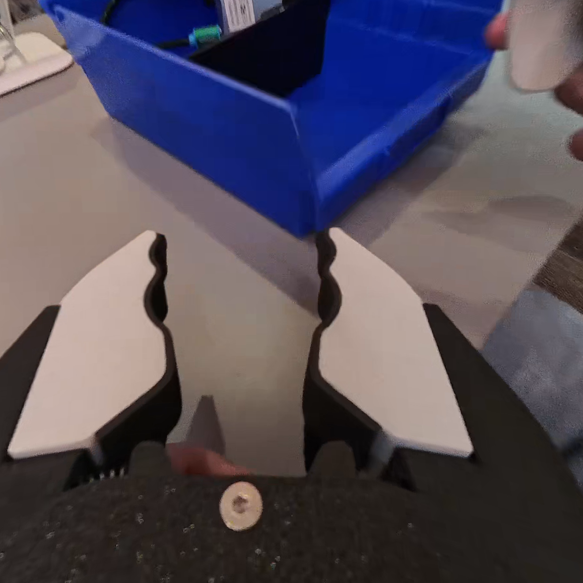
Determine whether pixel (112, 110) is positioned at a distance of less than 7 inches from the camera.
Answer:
no
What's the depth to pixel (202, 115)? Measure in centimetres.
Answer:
20.2
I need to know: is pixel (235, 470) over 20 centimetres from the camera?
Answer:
no
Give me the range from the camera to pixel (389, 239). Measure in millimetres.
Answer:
242
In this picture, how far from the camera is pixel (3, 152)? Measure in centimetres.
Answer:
30.0
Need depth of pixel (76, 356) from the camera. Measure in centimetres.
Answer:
7.2
